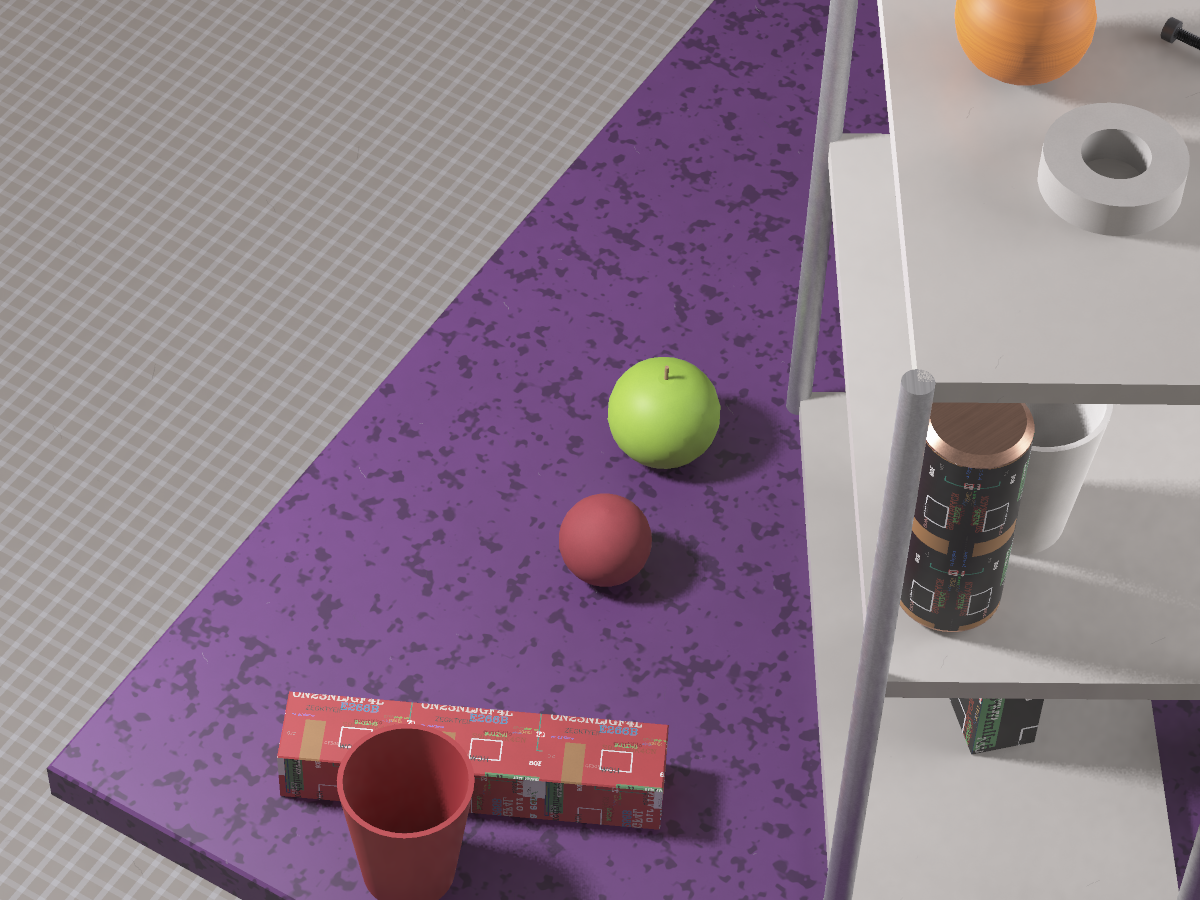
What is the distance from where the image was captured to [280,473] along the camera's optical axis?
9.503 feet

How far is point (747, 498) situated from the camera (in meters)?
1.939

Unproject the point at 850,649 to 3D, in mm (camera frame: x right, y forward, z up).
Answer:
(143, 1853, -114)

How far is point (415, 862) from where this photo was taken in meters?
1.701

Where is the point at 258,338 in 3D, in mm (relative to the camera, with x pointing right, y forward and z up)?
(-315, 2999, 103)

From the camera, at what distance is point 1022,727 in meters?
1.799

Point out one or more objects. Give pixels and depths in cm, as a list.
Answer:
- can (966,512): 151.1 cm

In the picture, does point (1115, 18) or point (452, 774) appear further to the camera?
point (452, 774)

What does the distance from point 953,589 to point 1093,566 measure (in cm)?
9.7

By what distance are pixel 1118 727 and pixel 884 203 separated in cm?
32.4

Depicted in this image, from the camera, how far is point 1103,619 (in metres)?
1.595

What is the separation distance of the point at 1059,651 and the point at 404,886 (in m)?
0.382

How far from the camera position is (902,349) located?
1.706 meters

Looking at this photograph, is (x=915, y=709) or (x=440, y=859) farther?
(x=915, y=709)

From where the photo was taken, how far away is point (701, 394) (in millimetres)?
1917

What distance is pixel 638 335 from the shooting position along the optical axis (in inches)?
79.54

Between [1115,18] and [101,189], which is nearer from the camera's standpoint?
[1115,18]

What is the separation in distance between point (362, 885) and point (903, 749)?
0.310 metres
